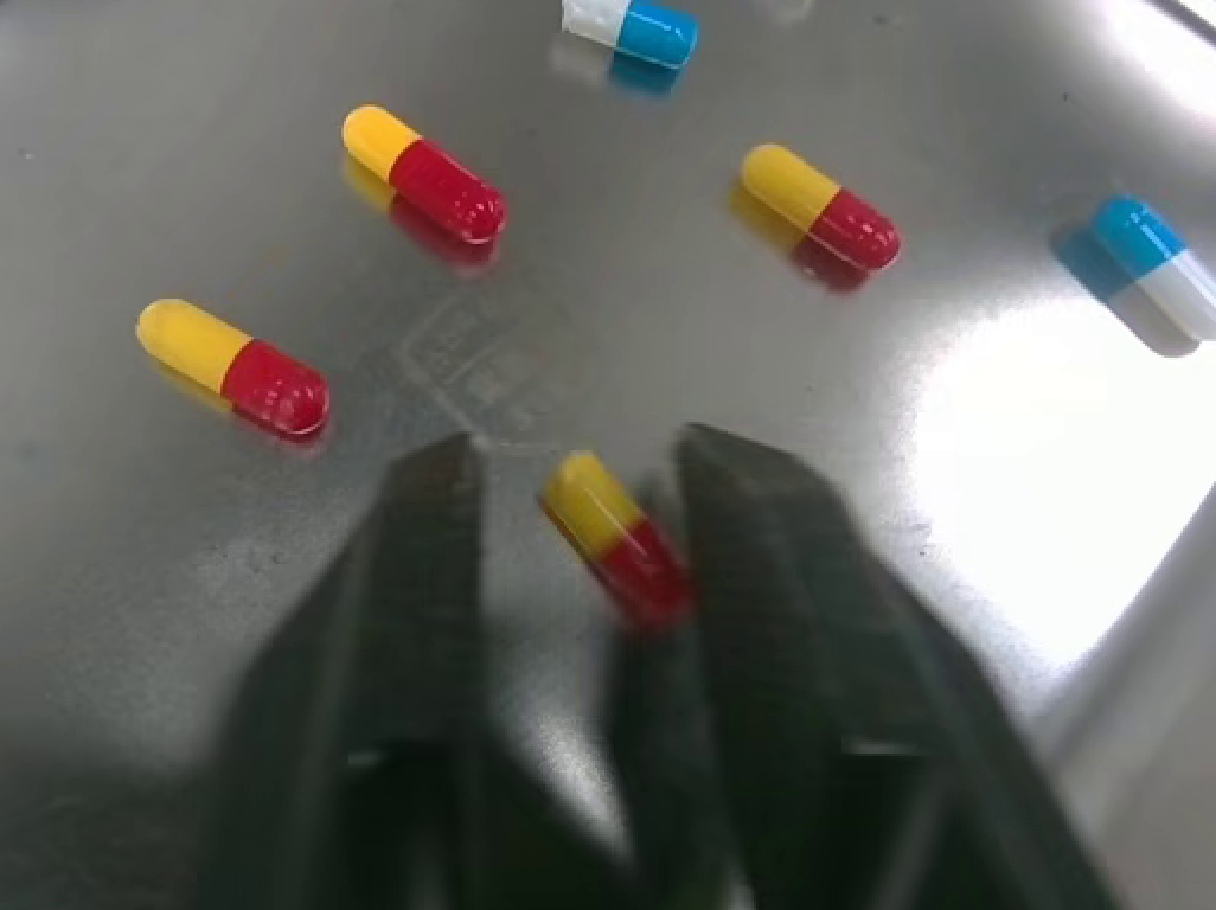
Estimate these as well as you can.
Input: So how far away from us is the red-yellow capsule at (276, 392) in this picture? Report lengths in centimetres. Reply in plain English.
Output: Roughly 10.4cm from the viewpoint.
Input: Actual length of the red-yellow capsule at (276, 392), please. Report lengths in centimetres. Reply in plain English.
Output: Around 2.5cm, longest side.
